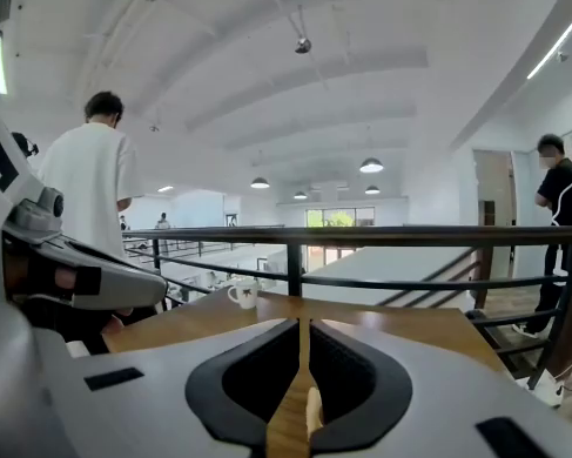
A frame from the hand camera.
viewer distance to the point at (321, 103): 300 cm.
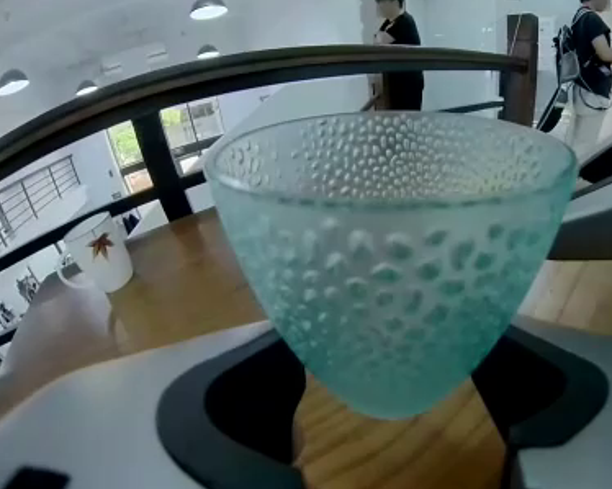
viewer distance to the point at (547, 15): 129 cm.
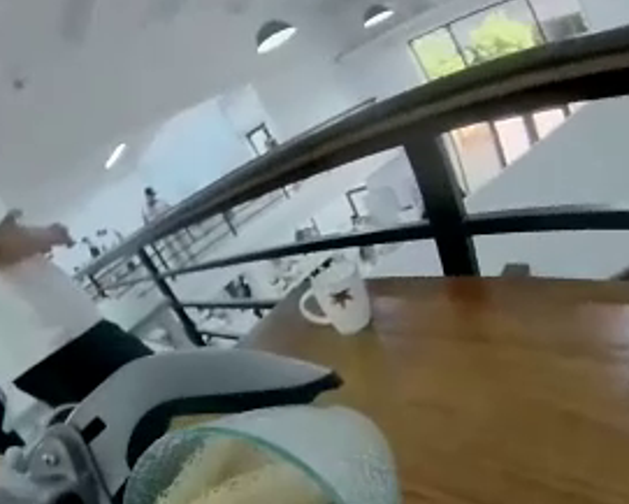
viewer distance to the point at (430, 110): 57 cm.
